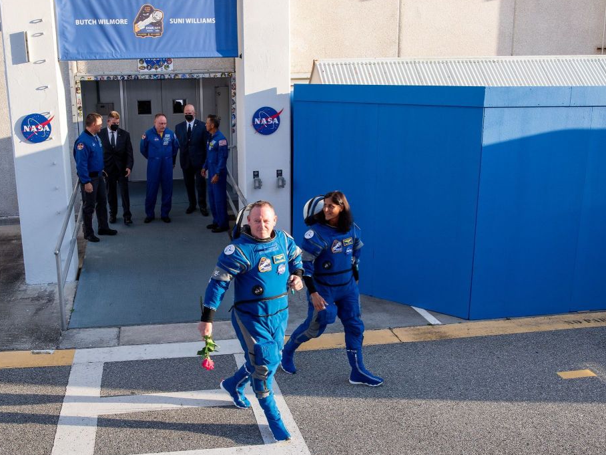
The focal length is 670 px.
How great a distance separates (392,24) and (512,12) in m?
2.12

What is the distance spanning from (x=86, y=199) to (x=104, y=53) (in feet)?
7.04

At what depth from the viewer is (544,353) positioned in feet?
23.6

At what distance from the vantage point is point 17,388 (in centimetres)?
638

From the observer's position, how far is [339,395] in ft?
20.5

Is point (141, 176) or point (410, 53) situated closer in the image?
point (410, 53)

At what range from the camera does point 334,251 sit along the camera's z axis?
620cm

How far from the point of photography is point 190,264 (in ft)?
31.2

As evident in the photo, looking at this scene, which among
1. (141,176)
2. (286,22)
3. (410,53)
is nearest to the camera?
(286,22)

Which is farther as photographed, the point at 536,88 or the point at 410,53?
the point at 410,53

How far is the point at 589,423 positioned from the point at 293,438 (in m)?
2.56

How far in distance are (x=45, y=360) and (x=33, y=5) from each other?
444 centimetres

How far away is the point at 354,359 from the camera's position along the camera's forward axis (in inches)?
252

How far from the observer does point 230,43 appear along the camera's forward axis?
372 inches

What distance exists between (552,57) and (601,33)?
180 cm

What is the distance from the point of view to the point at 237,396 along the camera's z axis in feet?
19.6

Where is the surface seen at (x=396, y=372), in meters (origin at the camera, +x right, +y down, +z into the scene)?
(0.93, 1.45, 6.74)

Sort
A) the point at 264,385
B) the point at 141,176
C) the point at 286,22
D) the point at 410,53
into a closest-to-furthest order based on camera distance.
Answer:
1. the point at 264,385
2. the point at 286,22
3. the point at 410,53
4. the point at 141,176

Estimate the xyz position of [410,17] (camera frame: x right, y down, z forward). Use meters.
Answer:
(1.76, -3.43, 11.02)

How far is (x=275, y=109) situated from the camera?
31.3 feet

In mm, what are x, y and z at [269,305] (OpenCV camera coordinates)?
(-269, 619, 5376)

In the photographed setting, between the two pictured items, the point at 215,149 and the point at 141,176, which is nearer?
the point at 215,149

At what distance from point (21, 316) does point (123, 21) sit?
4067 millimetres
